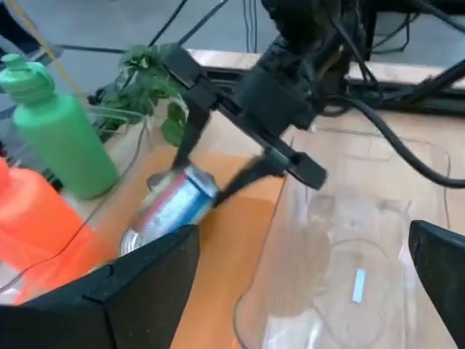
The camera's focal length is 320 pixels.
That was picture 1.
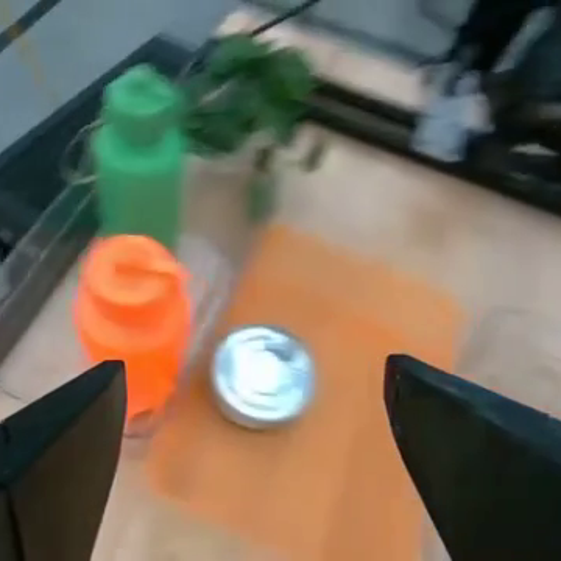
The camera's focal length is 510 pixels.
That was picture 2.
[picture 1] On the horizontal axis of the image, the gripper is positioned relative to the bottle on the right.
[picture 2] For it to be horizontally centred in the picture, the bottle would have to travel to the right.
